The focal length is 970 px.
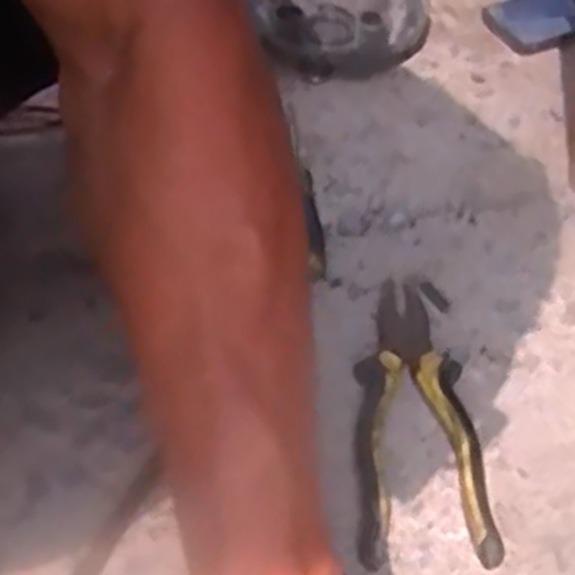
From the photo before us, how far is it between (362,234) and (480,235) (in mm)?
84

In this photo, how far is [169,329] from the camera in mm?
345

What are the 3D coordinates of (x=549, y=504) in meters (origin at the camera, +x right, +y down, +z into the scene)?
(0.146, 0.120, 0.544)

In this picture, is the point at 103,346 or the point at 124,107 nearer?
the point at 124,107

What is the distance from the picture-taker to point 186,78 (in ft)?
1.14

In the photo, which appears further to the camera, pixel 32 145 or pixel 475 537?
pixel 32 145

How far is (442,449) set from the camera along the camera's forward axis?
22.32 inches

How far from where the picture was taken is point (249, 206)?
1.158 ft

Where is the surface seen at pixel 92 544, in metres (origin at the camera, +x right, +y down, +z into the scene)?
(-0.108, 0.142, 0.545)

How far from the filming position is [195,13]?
0.35 meters

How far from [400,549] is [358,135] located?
1.180 ft

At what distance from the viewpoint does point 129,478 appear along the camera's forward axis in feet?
1.88

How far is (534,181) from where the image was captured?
28.94 inches

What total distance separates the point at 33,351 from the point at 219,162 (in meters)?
0.34

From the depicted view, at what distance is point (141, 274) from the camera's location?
1.150ft

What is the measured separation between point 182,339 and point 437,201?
41.1cm

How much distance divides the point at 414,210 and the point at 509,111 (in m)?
0.15

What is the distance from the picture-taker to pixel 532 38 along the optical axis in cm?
85.9

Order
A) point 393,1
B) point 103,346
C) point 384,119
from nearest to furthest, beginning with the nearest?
point 103,346, point 384,119, point 393,1

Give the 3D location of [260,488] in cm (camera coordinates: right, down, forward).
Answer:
(-0.9, 6.9, 33.5)

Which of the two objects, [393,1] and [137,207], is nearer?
[137,207]

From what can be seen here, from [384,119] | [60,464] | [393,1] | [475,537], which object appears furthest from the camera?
[393,1]

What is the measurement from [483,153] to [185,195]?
1.485 feet
